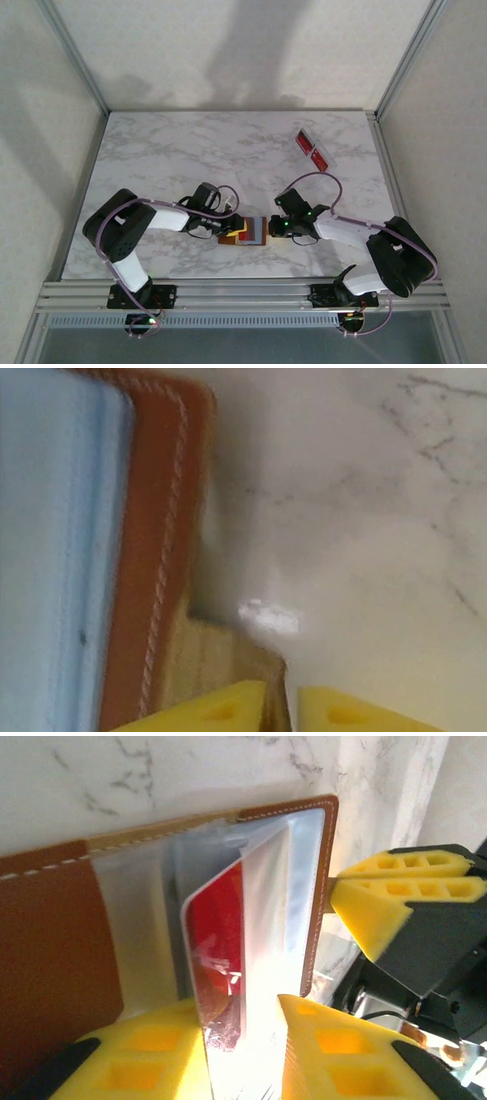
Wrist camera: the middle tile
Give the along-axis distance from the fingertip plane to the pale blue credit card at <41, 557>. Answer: Approximately 1.0in.
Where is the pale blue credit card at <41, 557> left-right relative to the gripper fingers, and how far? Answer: 1.8in to the left, roughly.
